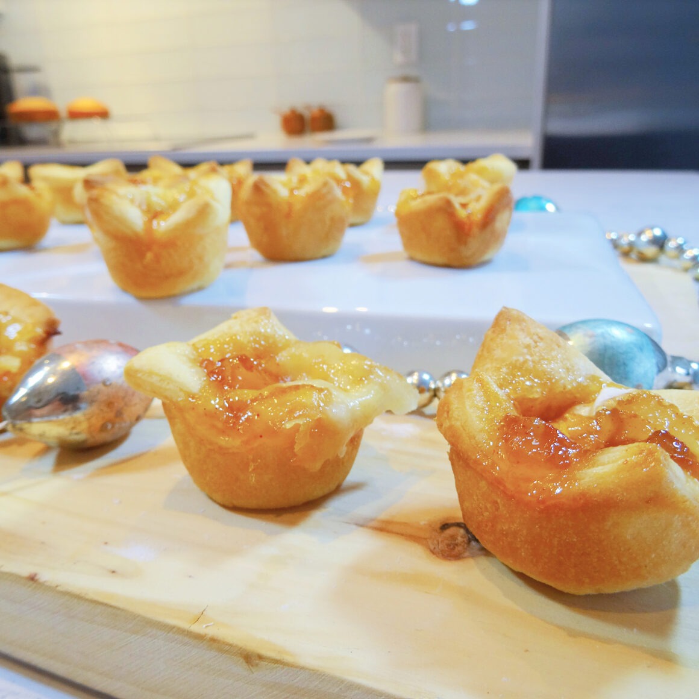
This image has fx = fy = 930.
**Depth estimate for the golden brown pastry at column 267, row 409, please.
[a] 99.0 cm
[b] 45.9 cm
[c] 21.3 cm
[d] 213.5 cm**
[c] 21.3 cm

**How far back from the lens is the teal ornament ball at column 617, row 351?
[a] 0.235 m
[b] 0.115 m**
[a] 0.235 m

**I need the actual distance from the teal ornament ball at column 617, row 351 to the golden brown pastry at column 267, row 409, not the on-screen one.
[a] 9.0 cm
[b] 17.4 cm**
[a] 9.0 cm

